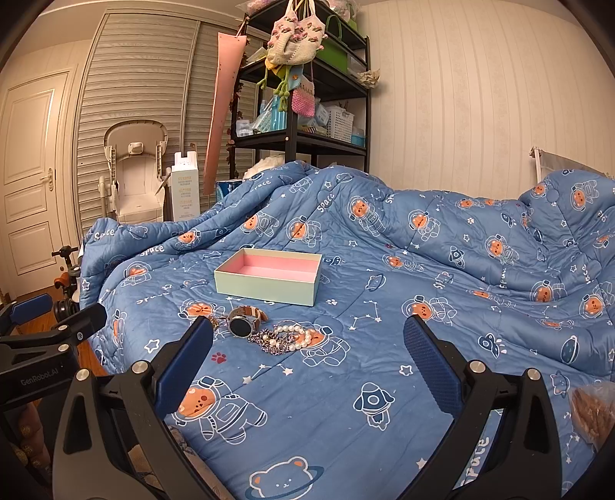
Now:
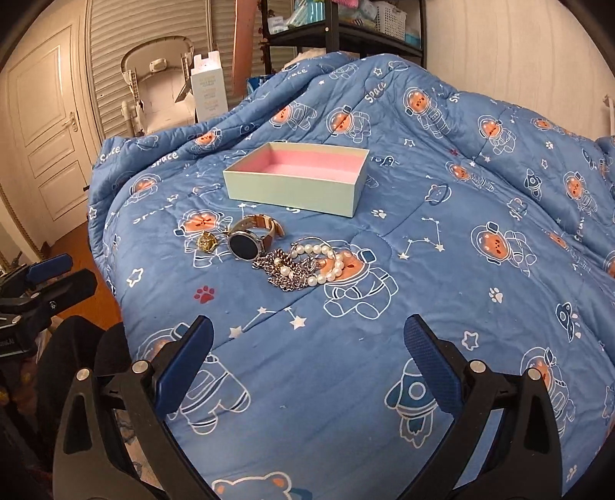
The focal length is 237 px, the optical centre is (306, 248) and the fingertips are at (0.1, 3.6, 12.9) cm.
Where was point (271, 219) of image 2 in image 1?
[257, 309]
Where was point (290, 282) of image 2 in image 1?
[277, 349]
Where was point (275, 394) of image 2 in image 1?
[282, 411]
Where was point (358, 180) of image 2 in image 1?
[316, 279]
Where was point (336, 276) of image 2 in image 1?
[307, 344]
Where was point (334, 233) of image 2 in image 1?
[301, 317]
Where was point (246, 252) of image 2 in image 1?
[242, 331]
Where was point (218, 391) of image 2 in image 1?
[244, 414]
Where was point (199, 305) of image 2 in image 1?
[217, 364]
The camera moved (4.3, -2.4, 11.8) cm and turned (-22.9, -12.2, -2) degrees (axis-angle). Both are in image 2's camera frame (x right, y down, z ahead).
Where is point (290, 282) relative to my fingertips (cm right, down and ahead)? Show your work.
In image 1: (277, 349)
Lens distortion: too large to triangulate
Estimated depth: about 23.0 cm
Right of the camera = (x - centre x) * depth / focal length = (290 - 306) * 23.0 / 237 = -1.6 cm
Down from the camera = (y - centre y) * depth / focal length = (282 - 248) * 23.0 / 237 = 3.3 cm
From the fingertips = (right, down, depth) - fingertips = (-1.6, 3.3, 23.0) - (0.1, 3.6, 12.9) = (-1.7, -0.3, 10.1) cm
Between the fingers? no
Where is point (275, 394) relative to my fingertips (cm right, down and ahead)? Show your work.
In image 1: (282, 411)
Lens distortion: too large to triangulate
Estimated depth: about 14.3 cm
Right of the camera: about -2.2 cm
Down from the camera: about 10.3 cm
From the fingertips = (right, down, depth) - fingertips = (-2.2, 10.3, 14.3) - (0.1, 3.6, 12.9) = (-2.3, 6.7, 1.4) cm
Between the fingers? no
